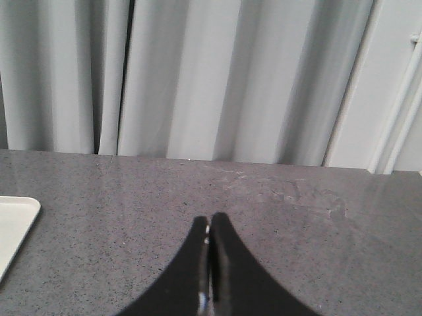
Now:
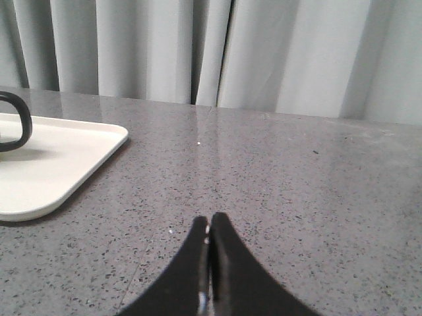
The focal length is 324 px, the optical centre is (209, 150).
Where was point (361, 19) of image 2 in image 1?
[220, 94]
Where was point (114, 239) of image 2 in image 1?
[38, 308]
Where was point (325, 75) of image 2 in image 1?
[200, 129]
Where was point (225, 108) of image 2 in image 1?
[124, 156]
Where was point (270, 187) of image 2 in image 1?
[147, 245]
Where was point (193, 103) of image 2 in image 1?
[96, 152]
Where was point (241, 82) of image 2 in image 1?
[135, 136]
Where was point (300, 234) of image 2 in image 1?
hidden
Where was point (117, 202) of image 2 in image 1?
[37, 276]
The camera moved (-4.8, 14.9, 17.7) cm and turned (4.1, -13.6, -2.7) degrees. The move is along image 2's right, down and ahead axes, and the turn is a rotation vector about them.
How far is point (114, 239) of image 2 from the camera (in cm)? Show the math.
In image 1: (38, 308)
Lens distortion: small
Corrected for the turn = (38, 308) rotated by (-4.1, 13.6, 2.7) degrees = (116, 315)
Disparity in y = 315 - 239 = 76 px
Pixels from centre = 315 - 150 = 165 px
Depth = (focal length · move down - pixels from centre · move ahead) / disparity = (324 · 14.9 - 165 · 17.7) / 76 = (4827.6 - 2920.5) / 76 = 1907.1 / 76 = 25.1 cm
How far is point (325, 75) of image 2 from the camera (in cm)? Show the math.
In image 1: (200, 129)
Lens distortion: small
Corrected for the turn = (200, 129) rotated by (-4.1, 13.6, 2.7) degrees = (278, 154)
Disparity in y = 154 - 75 = 79 px
Pixels from centre = 154 - 150 = 4 px
Depth = (focal length · move down - pixels from centre · move ahead) / disparity = (324 · 14.9 - 4 · 17.7) / 79 = (4827.6 - 70.8) / 79 = 4756.8 / 79 = 60.2 cm
